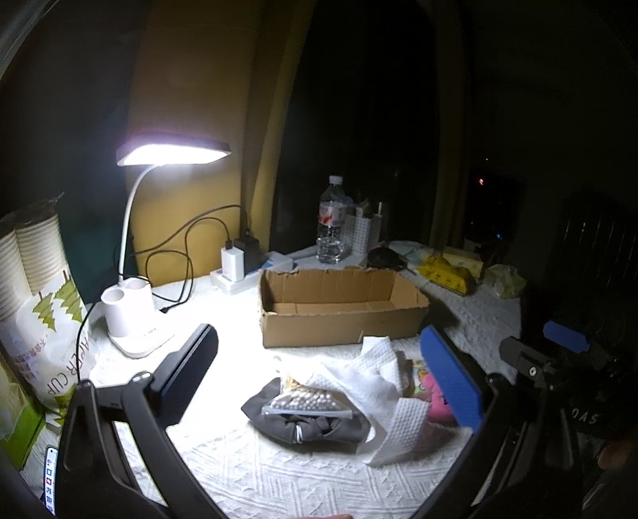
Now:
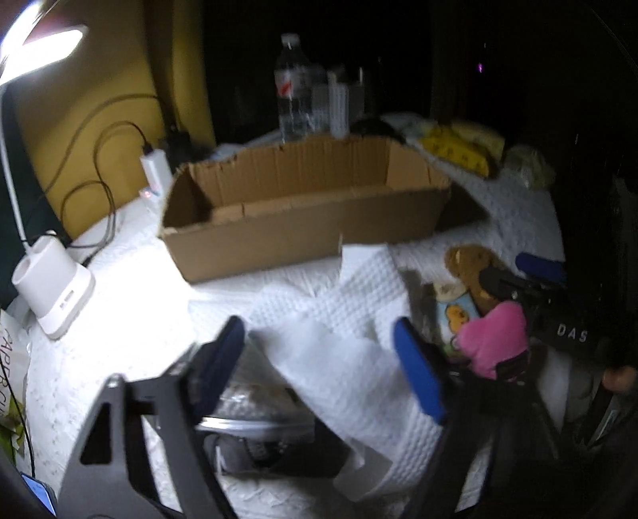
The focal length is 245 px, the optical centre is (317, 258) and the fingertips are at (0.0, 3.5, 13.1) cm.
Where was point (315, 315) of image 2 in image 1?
[351, 366]
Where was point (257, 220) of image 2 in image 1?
[314, 317]
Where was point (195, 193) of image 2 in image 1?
[267, 289]
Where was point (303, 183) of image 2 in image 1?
[337, 296]
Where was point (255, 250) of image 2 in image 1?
[311, 334]
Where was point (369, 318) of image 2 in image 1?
[377, 369]
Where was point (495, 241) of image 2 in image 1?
[460, 339]
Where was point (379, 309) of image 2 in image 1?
[382, 366]
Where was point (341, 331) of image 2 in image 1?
[364, 373]
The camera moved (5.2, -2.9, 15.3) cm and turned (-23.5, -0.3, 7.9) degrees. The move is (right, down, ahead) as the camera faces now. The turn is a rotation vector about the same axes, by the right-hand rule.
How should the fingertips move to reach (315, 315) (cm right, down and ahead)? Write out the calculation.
In image 1: (351, 366)
Lens distortion: too large to triangulate
Estimated depth ≈ 14.1 cm
Right of the camera = (x - centre x) · depth / focal length = (315 - 317) · 14.1 / 245 = -0.1 cm
Down from the camera = (y - centre y) · depth / focal length = (315 - 258) · 14.1 / 245 = 3.3 cm
From the fingertips = (right, down, depth) - fingertips = (-0.1, 3.3, 14.1) - (0.0, 3.5, 13.1) = (-0.1, -0.2, 1.0) cm
Would the fingertips close on that exact spot? maybe
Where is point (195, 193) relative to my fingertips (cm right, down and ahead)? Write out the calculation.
In image 1: (267, 289)
Lens distortion: too large to triangulate
Estimated depth ≈ 25.4 cm
Right of the camera ≈ -14.2 cm
Down from the camera ≈ -7.6 cm
From the fingertips = (right, down, depth) - fingertips = (-14.2, -7.6, 25.4) - (0.0, 3.5, 13.1) = (-14.2, -11.1, 12.3) cm
Would the fingertips close on that exact spot? no
